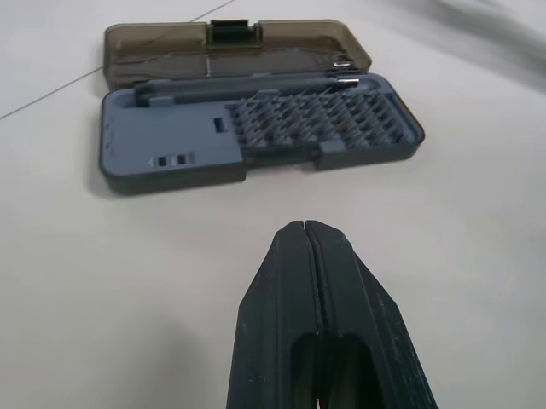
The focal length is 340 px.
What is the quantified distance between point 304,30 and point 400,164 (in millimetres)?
155

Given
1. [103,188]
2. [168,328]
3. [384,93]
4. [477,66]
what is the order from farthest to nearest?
[477,66] > [384,93] > [103,188] > [168,328]

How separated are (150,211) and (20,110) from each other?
123 millimetres

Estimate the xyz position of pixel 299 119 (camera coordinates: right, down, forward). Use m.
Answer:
(0.017, -0.054, 0.210)

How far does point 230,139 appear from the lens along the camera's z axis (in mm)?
196

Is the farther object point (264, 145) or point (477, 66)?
point (477, 66)

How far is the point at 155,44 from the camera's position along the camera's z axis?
26.2 centimetres

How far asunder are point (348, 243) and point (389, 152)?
15.4cm

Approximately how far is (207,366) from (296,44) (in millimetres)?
260

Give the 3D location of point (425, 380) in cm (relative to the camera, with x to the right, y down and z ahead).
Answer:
(2.5, 2.9, 5.5)

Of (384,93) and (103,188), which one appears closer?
(103,188)

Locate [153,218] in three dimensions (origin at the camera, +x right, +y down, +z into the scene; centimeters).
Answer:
(-6.2, 0.6, 17.7)

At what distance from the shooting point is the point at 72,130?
20.9cm

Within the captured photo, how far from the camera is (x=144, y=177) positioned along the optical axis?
17.6 cm

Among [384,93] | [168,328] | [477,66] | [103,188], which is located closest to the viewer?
[168,328]

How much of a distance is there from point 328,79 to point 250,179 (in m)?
0.091

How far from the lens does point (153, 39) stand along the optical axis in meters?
0.262

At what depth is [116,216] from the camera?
176 millimetres

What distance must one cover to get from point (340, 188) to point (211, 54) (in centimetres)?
15.5

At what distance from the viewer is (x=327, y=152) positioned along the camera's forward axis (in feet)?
0.659

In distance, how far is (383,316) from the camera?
0.205ft

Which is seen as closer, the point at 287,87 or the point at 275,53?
the point at 287,87

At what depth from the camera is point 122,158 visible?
18.0cm
